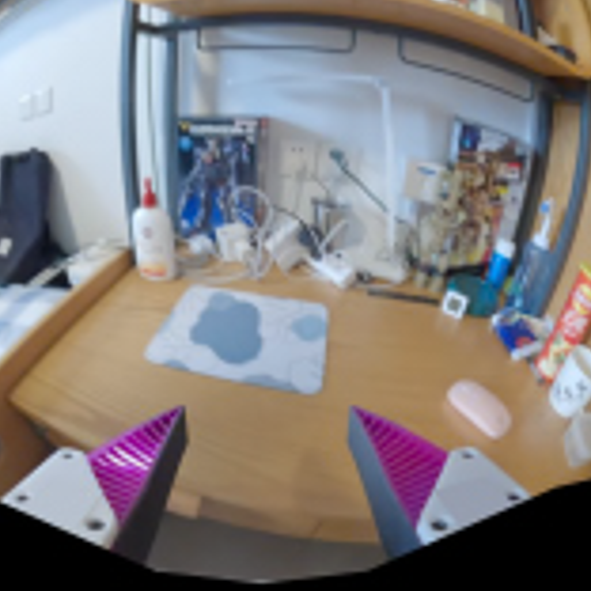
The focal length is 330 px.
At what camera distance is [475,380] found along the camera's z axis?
46.4 cm

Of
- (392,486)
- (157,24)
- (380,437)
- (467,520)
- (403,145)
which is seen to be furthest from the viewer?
(403,145)

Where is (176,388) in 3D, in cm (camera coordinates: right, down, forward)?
(-15.8, 12.7, 41.5)

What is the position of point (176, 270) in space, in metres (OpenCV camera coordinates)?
(-0.238, -0.049, 0.634)

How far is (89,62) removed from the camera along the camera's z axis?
2.022 feet

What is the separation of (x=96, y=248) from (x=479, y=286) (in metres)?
0.962

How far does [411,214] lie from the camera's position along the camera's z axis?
29.10 inches

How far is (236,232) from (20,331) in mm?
508

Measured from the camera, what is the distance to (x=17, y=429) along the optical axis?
1.141 ft

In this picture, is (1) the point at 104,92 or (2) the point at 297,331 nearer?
(2) the point at 297,331

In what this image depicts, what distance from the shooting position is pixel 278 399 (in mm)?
418

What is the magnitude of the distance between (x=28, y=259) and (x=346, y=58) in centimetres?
106.0

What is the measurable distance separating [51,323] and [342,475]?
0.498m

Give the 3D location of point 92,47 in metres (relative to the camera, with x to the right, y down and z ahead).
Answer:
(-0.550, -0.702, 0.591)

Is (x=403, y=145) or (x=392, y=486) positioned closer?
(x=392, y=486)

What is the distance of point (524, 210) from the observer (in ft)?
2.036

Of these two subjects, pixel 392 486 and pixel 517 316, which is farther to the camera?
pixel 517 316

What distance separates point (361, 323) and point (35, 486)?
54.5cm

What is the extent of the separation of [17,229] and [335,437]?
44.96 inches

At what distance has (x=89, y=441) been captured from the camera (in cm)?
31.9

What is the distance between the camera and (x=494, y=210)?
634 millimetres

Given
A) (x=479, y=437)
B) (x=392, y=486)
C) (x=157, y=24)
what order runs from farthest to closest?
(x=157, y=24) → (x=479, y=437) → (x=392, y=486)

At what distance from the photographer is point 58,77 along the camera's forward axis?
636 millimetres
